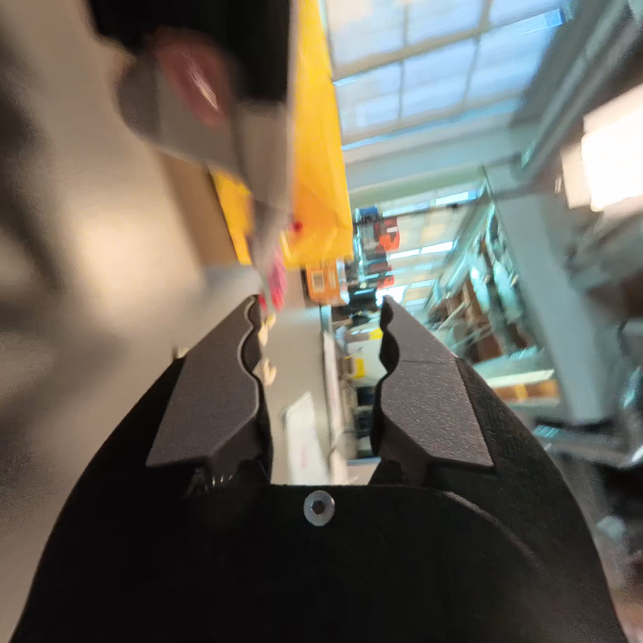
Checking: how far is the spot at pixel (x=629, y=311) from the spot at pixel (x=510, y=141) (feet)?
The distance is about 7.1 feet.
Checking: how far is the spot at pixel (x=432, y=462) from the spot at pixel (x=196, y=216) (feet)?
The distance is about 0.7 feet.
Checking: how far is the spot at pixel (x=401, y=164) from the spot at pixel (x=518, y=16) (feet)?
The distance is about 4.6 feet.
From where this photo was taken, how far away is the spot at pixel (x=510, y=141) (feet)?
It's 10.1 feet away.
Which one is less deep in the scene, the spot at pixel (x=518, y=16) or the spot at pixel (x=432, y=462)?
That would be the spot at pixel (x=432, y=462).
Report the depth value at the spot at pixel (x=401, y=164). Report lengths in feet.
I'd say 10.8 feet.
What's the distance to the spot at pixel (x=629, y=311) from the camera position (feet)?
I'd estimate 8.3 feet.
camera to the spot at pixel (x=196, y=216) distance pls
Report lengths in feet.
Roughly 0.6 feet from the viewpoint.
